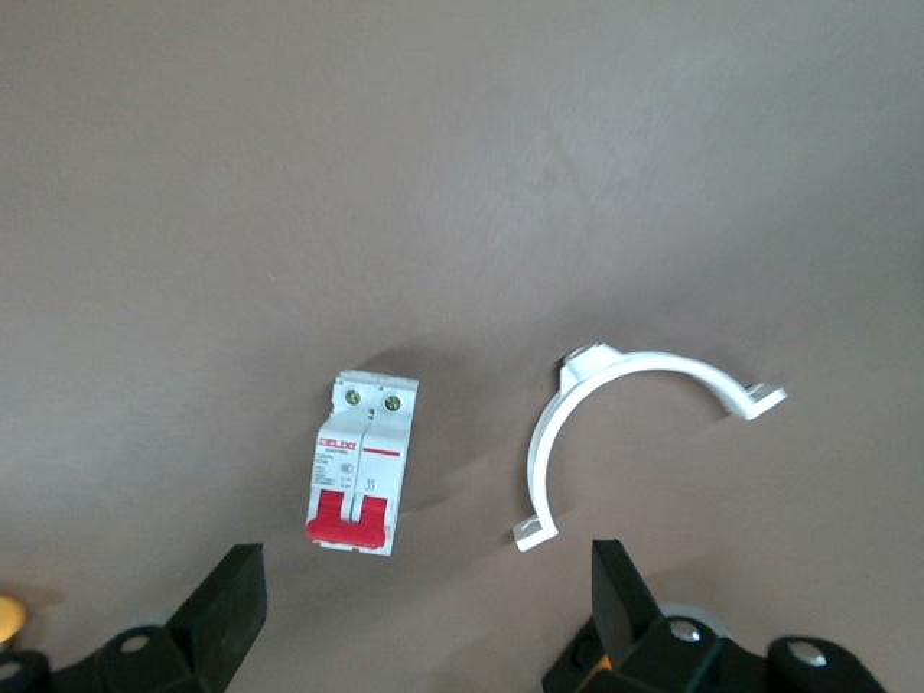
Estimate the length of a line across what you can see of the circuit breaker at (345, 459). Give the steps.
True span ≈ 3.8 cm
Endpoints: (313, 454), (404, 469)
Span in pixels = sqrt((404 - 313)^2 + (469 - 454)^2) = 92 px
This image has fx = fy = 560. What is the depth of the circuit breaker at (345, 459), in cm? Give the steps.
Depth = focal length * true span / span in pixels = 560 * 3.8 / 92 = 23.1 cm
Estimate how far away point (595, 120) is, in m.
0.28
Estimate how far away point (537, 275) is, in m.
0.29
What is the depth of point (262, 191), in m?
0.28
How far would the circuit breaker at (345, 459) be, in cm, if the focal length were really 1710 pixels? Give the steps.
Depth = focal length * true span / span in pixels = 1710 * 3.8 / 92 = 70.6 cm
